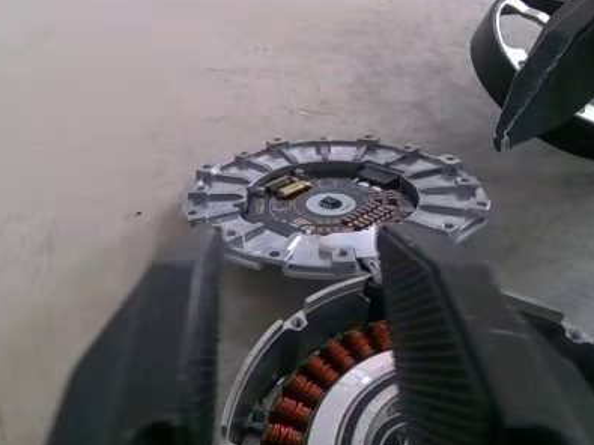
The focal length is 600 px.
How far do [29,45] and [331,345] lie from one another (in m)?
0.217

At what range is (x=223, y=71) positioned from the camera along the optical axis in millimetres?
255

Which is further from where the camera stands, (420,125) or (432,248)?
(420,125)

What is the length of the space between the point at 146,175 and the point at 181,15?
0.131m

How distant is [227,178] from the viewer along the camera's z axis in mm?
187

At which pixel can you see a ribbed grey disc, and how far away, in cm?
(337, 203), 18.0 cm

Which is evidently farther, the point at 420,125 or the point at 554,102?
the point at 420,125

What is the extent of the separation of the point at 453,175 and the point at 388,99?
0.068 metres

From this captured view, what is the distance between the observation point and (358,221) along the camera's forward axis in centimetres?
17.3

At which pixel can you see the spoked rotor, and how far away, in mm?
[585,139], 213 mm

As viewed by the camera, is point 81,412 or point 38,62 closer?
point 81,412

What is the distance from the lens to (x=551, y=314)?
133mm

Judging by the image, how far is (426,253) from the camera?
8.3cm

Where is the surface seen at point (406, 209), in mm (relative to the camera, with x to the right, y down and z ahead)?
(32, -4, 179)

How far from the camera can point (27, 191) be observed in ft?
0.623

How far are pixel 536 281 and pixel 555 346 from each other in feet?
0.139

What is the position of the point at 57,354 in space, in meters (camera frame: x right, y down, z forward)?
(-0.061, 0.034, 0.146)

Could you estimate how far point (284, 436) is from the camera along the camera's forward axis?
0.122m

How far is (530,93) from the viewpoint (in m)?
0.156
